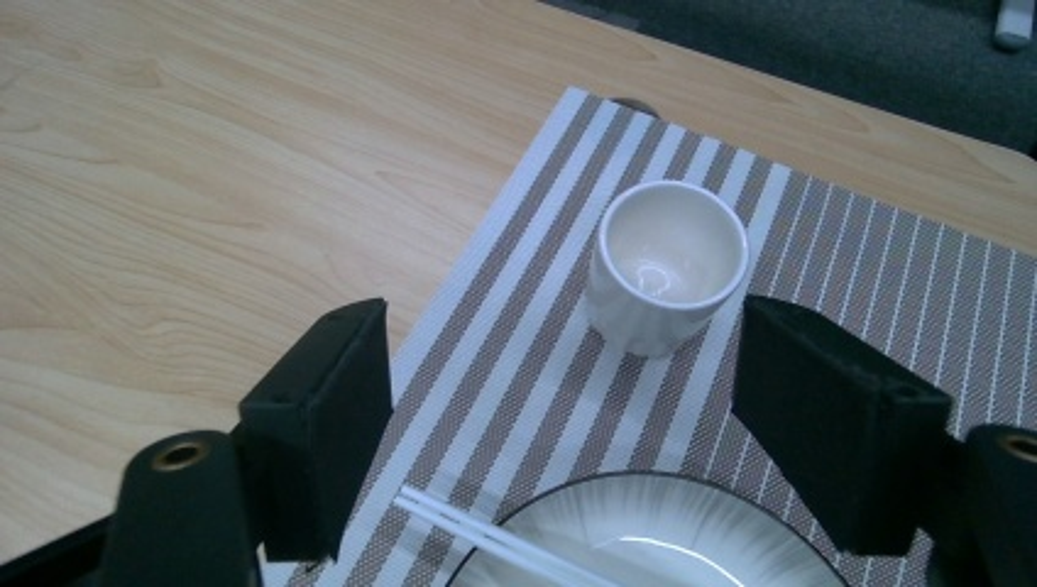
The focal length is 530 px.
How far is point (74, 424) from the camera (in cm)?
26.3
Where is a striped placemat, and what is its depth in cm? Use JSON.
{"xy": [531, 409], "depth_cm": 26.5}
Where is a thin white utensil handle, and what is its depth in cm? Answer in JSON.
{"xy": [517, 551], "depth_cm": 20.5}
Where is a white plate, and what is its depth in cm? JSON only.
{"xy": [654, 529], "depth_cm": 23.0}
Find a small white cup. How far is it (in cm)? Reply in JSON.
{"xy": [671, 240], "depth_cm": 26.1}
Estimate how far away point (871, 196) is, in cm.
31.8
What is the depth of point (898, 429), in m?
0.065
